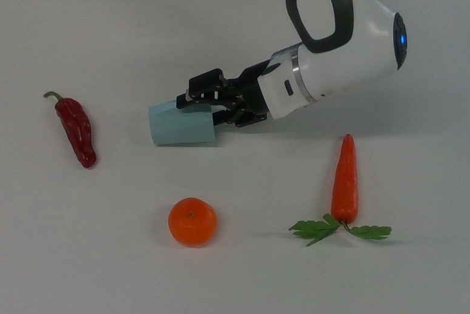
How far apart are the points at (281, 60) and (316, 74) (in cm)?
5.2
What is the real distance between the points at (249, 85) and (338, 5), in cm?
17.7
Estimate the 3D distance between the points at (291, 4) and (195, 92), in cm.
19.7
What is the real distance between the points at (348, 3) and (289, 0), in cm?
7.8
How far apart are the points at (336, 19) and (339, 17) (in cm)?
0.5
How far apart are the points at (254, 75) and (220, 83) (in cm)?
5.2
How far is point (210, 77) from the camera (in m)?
0.812
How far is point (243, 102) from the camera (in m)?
0.852
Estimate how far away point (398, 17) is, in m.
0.697
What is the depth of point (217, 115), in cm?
93.1
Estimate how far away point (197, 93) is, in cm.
83.0
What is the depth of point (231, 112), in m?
0.916
